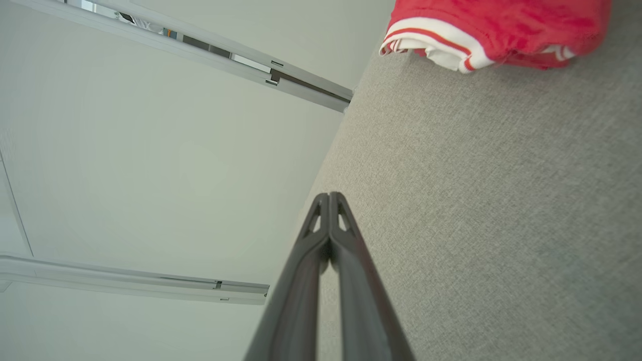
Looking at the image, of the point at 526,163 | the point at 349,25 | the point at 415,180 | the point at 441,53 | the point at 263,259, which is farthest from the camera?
the point at 263,259

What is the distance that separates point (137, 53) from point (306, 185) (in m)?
0.625

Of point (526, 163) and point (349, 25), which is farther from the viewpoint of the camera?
point (349, 25)

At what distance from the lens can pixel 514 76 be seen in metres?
0.160

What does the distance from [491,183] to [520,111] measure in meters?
0.048

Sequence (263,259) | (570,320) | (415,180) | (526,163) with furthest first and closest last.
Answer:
(263,259) → (415,180) → (526,163) → (570,320)

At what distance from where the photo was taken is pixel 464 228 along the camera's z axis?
17.1 cm

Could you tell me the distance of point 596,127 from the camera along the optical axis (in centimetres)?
11.6

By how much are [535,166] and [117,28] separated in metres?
0.809

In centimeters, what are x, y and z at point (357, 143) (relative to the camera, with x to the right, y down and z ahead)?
(5.3, -5.2, 35.3)

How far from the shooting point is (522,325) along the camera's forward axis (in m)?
0.130

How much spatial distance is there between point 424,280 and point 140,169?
2.681ft

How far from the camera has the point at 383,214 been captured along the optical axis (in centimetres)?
25.3

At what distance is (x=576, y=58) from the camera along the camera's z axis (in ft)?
0.421

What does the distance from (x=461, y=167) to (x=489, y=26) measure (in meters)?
0.092

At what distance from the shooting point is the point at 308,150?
2.886 feet

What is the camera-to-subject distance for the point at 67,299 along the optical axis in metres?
0.805

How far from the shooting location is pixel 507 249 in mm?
144

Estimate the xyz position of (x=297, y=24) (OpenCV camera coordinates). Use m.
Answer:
(-0.063, -0.428, 0.676)

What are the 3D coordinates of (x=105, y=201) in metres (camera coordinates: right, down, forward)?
(-0.676, 0.069, 0.762)

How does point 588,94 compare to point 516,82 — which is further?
point 516,82

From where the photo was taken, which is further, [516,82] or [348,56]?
[348,56]
